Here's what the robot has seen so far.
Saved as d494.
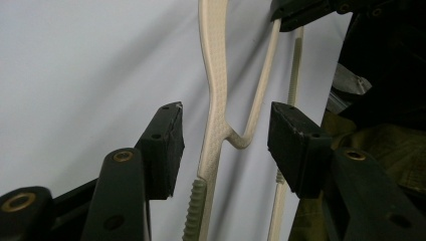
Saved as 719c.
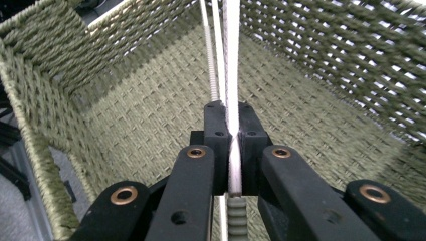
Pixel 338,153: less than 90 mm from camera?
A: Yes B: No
B
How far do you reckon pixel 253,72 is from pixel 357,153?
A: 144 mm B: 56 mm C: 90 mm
A
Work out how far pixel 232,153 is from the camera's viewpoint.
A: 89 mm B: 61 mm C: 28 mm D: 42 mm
A
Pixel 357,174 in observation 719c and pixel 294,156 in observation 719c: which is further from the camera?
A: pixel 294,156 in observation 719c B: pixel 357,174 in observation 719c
B
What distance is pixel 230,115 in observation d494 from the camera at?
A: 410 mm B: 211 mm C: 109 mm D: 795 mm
B
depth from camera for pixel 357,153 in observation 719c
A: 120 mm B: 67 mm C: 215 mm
C
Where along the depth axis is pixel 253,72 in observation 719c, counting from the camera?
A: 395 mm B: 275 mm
B
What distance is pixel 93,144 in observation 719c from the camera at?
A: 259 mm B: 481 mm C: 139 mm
A
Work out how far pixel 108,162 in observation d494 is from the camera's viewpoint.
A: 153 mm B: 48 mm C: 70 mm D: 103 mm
C
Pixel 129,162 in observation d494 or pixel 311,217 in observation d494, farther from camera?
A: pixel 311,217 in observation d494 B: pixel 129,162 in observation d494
A
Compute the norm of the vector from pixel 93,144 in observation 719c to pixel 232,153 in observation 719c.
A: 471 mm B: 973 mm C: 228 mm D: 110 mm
C
